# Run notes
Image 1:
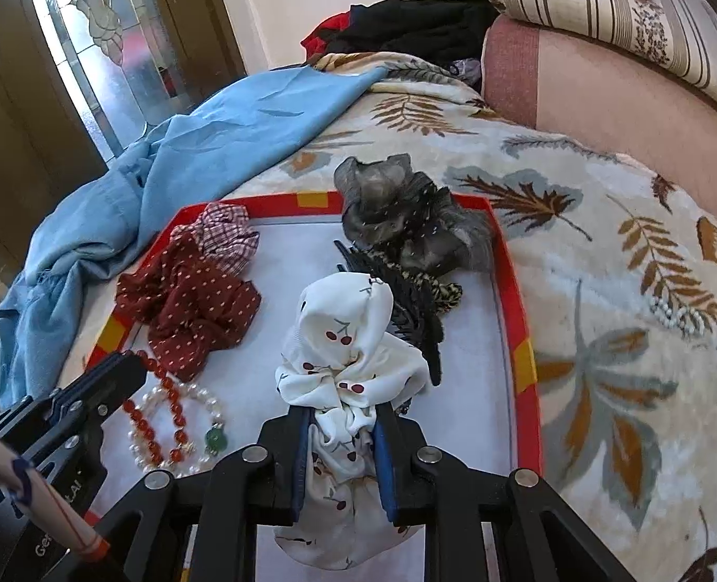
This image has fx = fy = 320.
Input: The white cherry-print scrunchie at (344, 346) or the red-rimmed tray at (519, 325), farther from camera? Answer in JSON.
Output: {"answer": "red-rimmed tray"}
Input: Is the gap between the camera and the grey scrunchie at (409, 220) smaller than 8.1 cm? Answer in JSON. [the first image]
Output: {"answer": false}
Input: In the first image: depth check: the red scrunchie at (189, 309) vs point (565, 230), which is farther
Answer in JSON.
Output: {"answer": "point (565, 230)"}
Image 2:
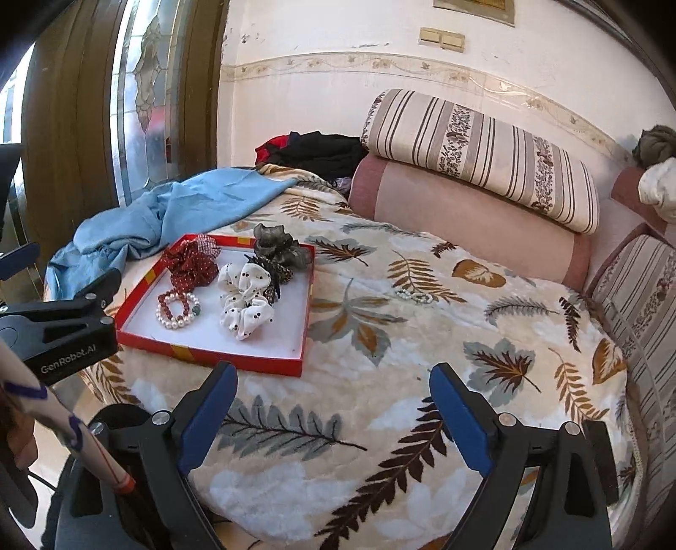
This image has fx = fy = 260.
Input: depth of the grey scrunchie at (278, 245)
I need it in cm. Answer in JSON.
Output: {"answer_cm": 41.2}
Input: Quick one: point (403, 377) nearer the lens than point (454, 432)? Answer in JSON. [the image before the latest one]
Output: {"answer": true}
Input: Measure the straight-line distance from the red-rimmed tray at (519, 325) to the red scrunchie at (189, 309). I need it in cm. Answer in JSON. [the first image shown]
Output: {"answer_cm": 18.2}
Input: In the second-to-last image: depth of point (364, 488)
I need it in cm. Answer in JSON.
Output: {"answer_cm": 9.3}
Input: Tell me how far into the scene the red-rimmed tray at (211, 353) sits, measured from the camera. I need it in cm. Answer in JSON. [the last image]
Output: {"answer_cm": 25.0}
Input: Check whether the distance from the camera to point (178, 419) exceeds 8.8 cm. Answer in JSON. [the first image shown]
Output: {"answer": true}
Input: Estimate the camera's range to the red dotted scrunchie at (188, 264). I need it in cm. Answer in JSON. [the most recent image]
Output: {"answer_cm": 33.8}
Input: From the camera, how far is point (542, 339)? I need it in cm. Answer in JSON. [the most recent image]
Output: {"answer_cm": 36.1}
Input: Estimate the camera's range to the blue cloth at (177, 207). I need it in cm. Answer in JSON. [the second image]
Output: {"answer_cm": 53.5}
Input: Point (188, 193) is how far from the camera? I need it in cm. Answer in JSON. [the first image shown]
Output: {"answer_cm": 30.6}
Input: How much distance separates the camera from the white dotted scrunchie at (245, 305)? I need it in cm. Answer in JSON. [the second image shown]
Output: {"answer_cm": 30.8}
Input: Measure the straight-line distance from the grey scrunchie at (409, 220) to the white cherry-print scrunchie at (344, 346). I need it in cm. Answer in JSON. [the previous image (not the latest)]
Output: {"answer_cm": 10.6}
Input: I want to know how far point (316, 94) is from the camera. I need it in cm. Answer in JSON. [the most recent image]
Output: {"answer_cm": 87.7}
